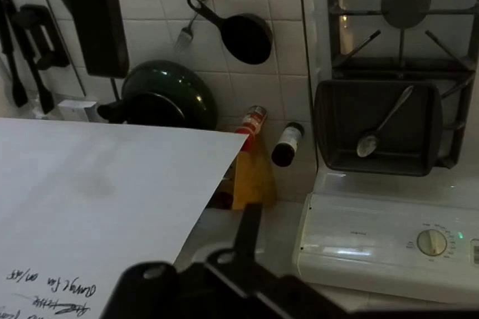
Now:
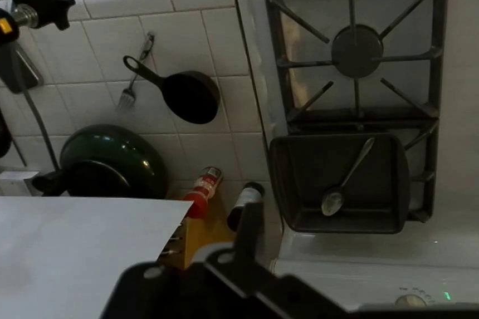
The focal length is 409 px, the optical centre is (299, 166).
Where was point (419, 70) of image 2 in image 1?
[463, 24]
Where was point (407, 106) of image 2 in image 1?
[447, 58]
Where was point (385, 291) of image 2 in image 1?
[409, 226]
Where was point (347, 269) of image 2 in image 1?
[376, 205]
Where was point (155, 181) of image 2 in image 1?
[206, 115]
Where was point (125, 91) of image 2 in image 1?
[183, 30]
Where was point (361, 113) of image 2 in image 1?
[403, 62]
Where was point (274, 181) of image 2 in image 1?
[315, 122]
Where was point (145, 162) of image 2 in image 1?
[198, 98]
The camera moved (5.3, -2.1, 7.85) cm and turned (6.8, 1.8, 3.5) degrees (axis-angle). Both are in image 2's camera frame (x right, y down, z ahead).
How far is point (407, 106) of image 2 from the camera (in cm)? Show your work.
Match in image 1: (447, 58)
Lens distortion: small
Corrected for the turn = (447, 58) rotated by (-6.8, -1.8, -3.5) degrees = (424, 101)
Shift in x = 424 - 407 = 17 px
Pixels from centre = 424 - 299 = 125 px
Depth = (focal length * move right - pixels from centre * move ahead) / shift = (409 * 5.3 - 125 * 7.85) / 17 = (2167.7 - 981.25) / 17 = 1186.45 / 17 = 69.8 cm
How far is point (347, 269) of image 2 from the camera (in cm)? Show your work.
Match in image 1: (376, 205)
Lens distortion: small
Corrected for the turn = (376, 205) rotated by (-6.8, -1.8, -3.5) degrees = (368, 250)
Shift in x = 368 - 347 = 21 px
Pixels from centre = 368 - 299 = 69 px
Depth = (focal length * move right - pixels from centre * move ahead) / shift = (409 * 5.3 - 69 * 7.85) / 21 = (2167.7 - 541.65) / 21 = 1626.05 / 21 = 77.4 cm
